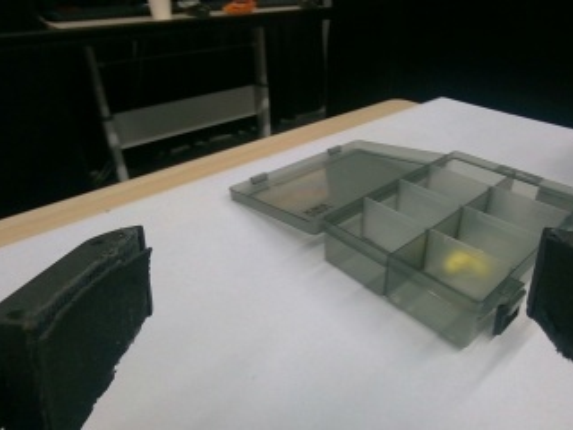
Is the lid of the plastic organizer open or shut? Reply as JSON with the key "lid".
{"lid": "open"}
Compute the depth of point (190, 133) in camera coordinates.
2.10 m
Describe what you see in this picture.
A translucent grey compartment box with something yellow in one section sits on a white-covered table between two black gripper fingers, with a dark background and a shelf or table behind.
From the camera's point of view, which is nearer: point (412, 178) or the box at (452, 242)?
The box at (452, 242)
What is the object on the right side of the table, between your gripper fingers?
It is a translucent grey plastic box divided into compartments.
